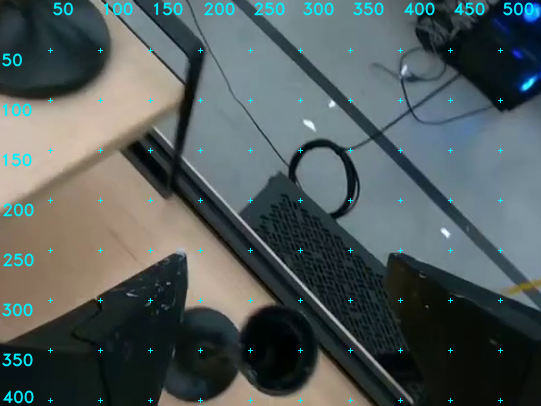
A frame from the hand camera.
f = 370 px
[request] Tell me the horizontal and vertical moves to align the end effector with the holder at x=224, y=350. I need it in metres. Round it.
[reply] Left by 0.03m / down by 0.14m.
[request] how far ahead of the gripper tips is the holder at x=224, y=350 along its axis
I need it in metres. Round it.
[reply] Roughly 0.12m.
